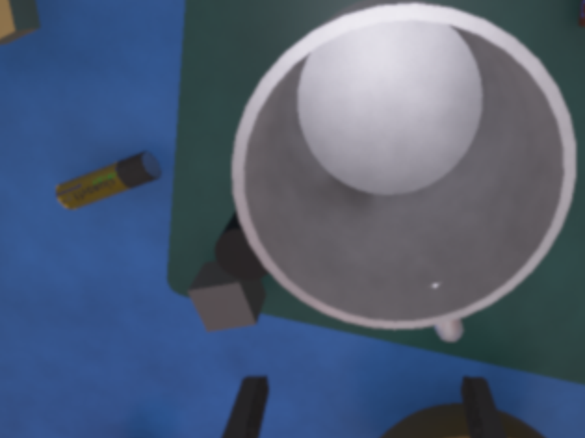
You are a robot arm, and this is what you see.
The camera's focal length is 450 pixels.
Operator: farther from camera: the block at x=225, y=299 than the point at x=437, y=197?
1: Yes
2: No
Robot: 1
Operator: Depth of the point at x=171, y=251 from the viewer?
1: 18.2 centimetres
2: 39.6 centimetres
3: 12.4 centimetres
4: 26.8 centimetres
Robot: 4
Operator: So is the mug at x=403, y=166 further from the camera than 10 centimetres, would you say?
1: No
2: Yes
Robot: 2
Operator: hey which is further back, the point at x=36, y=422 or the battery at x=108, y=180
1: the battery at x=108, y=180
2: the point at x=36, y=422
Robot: 2
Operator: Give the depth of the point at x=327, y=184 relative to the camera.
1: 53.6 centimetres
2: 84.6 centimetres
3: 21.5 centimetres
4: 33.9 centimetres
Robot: 3
